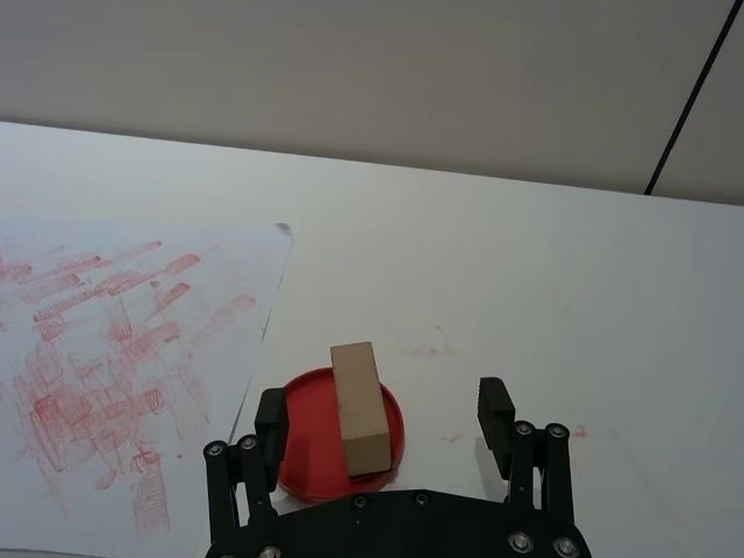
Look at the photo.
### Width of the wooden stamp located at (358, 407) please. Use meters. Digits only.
0.018

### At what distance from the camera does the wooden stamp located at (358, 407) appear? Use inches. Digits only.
7.0

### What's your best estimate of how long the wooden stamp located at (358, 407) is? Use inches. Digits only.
2.1

